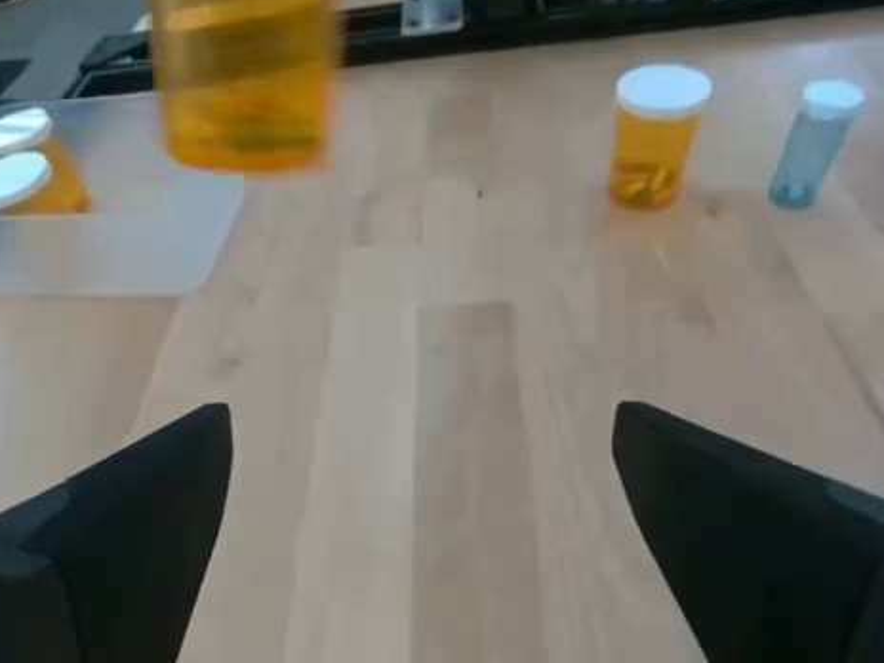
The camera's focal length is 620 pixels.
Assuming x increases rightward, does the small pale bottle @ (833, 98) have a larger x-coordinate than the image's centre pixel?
Yes
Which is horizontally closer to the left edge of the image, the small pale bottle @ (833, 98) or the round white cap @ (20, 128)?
The round white cap
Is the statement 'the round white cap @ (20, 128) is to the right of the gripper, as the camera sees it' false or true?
False
